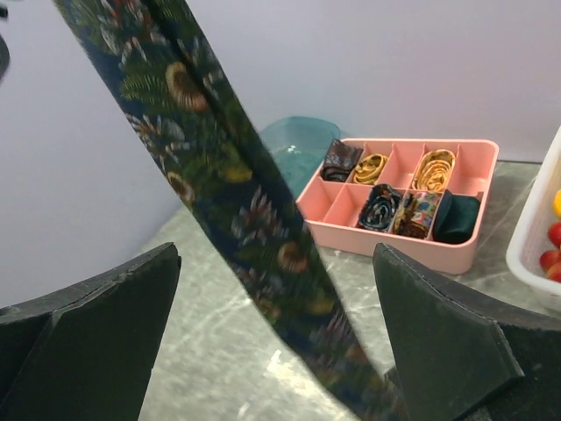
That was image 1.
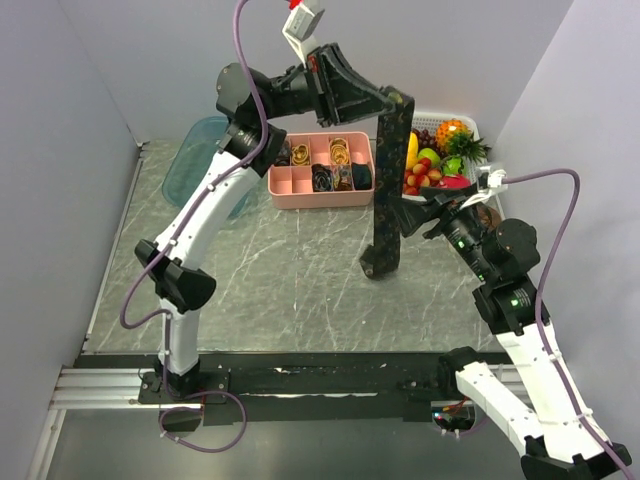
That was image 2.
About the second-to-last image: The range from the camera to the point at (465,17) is 0.517 metres.
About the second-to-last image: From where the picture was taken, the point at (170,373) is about 0.587 metres away.
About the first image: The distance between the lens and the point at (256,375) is 0.527 metres.
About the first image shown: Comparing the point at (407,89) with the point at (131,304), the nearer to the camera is the point at (131,304).
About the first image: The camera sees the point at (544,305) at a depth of 0.446 metres.
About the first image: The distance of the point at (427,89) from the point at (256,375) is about 0.581 metres.
